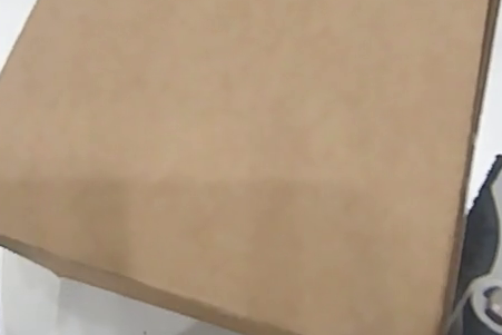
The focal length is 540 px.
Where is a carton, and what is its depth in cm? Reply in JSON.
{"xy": [251, 96], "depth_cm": 9.1}
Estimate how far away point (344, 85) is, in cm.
9.3
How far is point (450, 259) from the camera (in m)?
0.083
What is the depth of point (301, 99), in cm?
9.1
